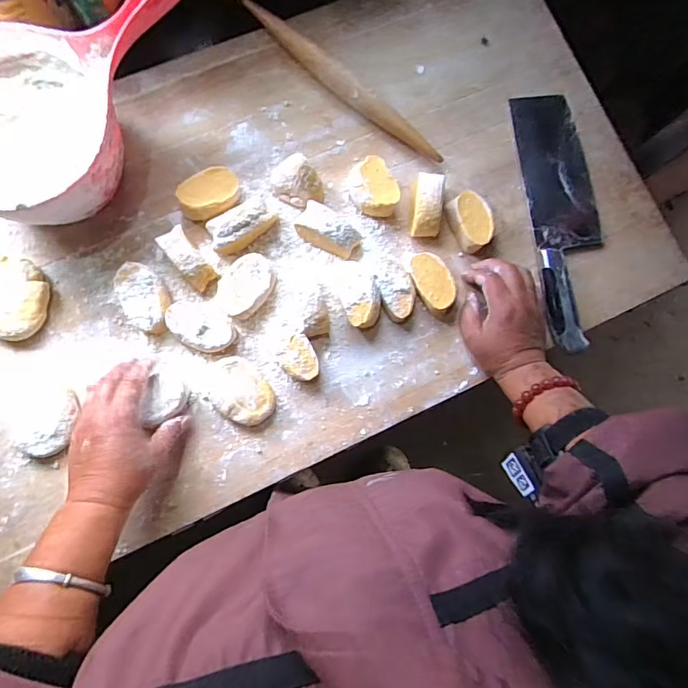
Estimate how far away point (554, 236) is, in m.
0.488
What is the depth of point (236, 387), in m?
0.452
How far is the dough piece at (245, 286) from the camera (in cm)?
46.9
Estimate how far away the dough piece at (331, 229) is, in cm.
47.5
